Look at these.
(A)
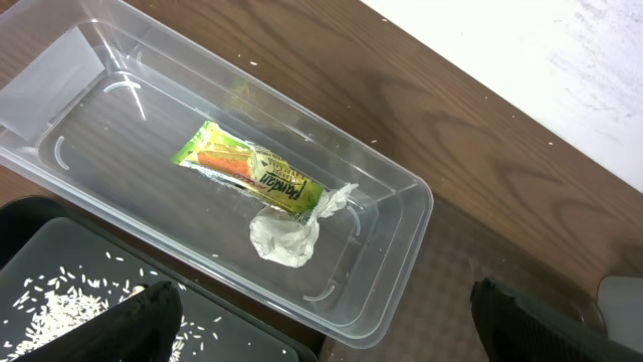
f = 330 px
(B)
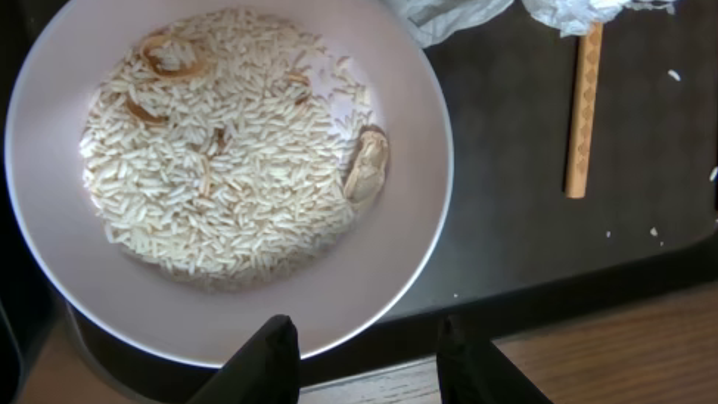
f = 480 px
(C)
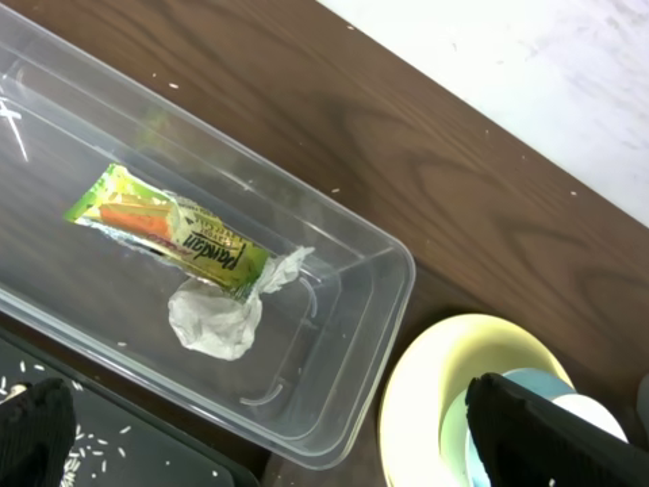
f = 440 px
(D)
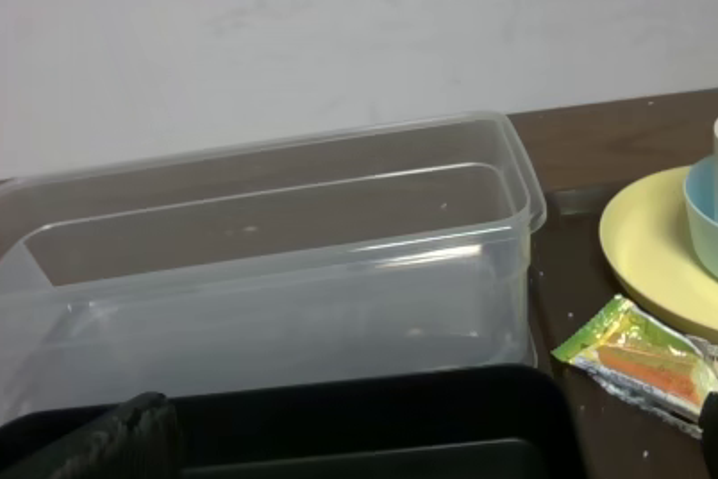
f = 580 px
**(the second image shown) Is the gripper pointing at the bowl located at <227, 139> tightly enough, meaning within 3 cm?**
no

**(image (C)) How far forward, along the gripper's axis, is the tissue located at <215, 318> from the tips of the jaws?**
16.7 cm

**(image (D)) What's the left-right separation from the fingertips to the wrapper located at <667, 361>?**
right: 11.8 cm

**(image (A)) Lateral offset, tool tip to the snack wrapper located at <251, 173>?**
left: 6.5 cm

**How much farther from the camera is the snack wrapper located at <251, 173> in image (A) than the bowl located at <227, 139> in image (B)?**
13.5 cm

